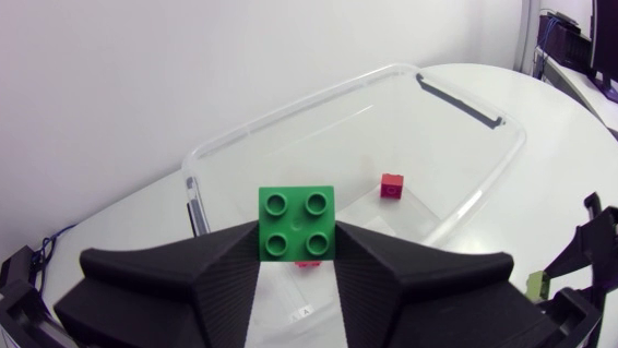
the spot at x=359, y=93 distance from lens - 266 millimetres
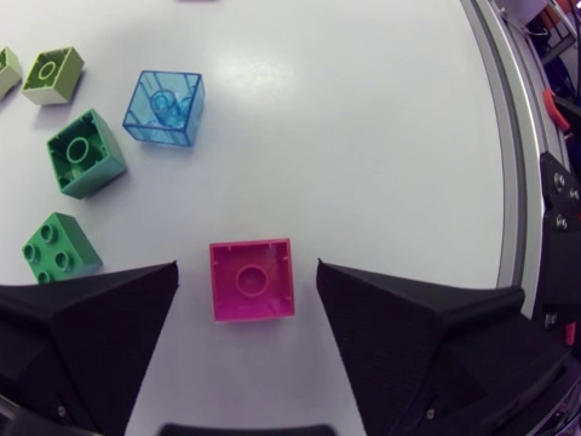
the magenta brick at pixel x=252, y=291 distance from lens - 107 millimetres
